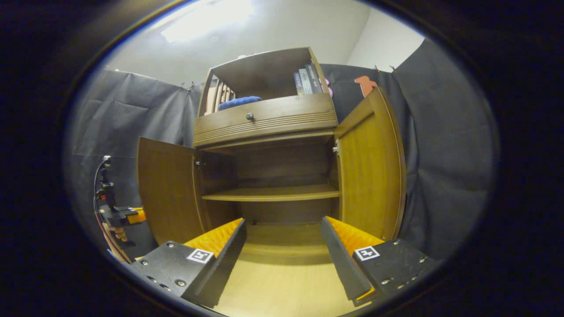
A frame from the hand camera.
**Question:** Depth of the surface at (213,68) from the viewer?
**Answer:** 61.0 centimeters

**Question:** hey which is further back, the brown wooden shoe cabinet at pixel (264,121) or the surface at (309,221)
**Answer:** the surface at (309,221)

**Question:** Measure the surface at (367,141) to the brown wooden shoe cabinet at pixel (264,121), straight line.
**Answer:** 34.7 centimeters

**Question:** Does the surface at (187,167) sit beyond the 100 centimeters mark from the camera? Return a boolean.
**Answer:** false

